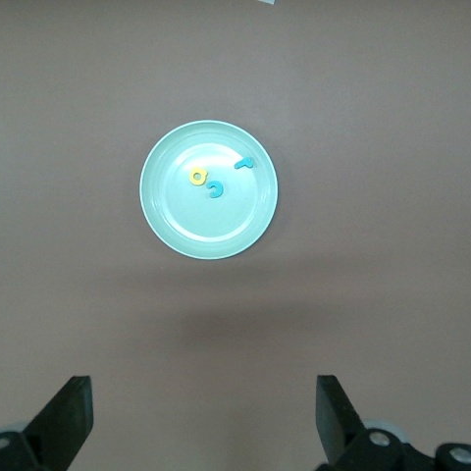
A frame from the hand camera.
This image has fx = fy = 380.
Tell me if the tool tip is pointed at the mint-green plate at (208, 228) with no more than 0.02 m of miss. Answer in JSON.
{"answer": false}
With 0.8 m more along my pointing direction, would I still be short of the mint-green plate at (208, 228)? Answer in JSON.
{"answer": false}
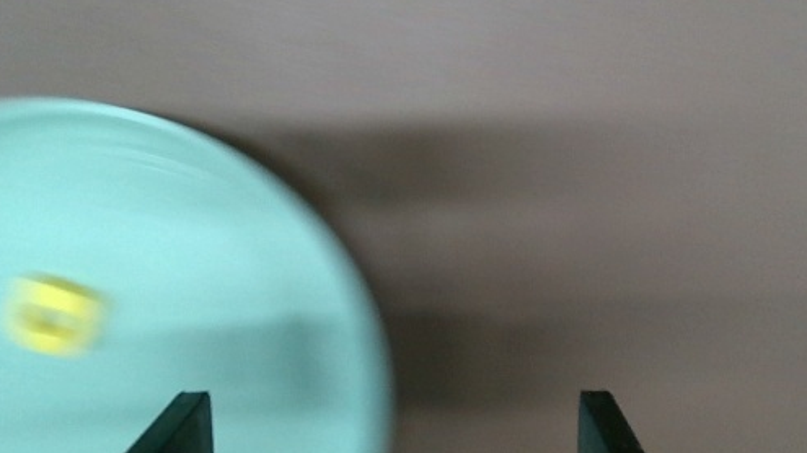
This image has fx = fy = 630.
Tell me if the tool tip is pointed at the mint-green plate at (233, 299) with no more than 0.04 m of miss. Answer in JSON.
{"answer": false}
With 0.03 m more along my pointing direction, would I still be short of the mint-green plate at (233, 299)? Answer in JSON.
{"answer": true}
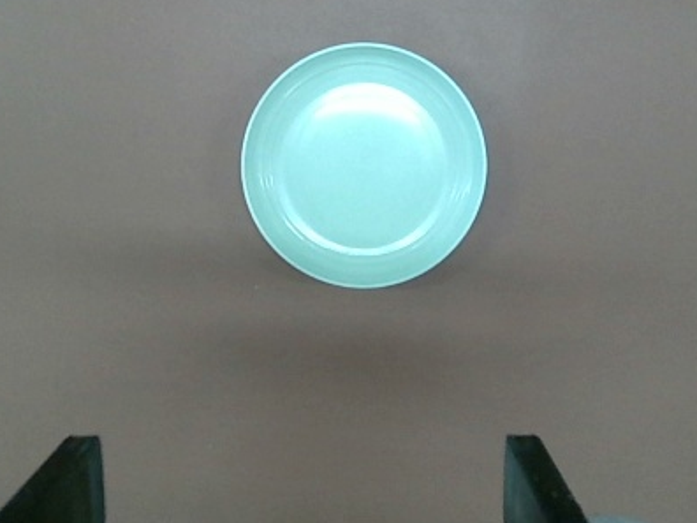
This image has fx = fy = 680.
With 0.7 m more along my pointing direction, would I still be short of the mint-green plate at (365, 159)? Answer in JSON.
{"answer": false}
